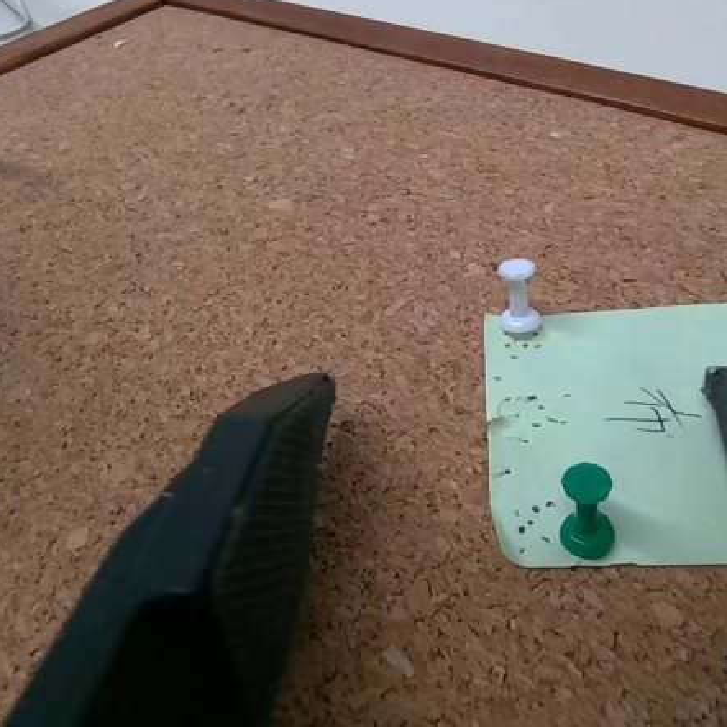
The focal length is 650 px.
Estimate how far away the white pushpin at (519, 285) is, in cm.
12.1
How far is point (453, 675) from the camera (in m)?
0.081
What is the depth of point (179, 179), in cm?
16.5
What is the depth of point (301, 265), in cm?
13.9
